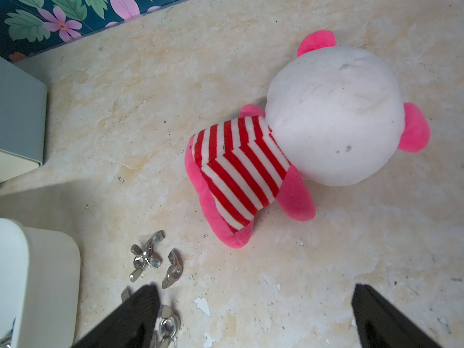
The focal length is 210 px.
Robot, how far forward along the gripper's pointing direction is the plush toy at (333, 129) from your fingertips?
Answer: around 8.3 cm
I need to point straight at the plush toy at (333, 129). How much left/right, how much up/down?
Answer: right by 6.0 cm, up by 5.2 cm
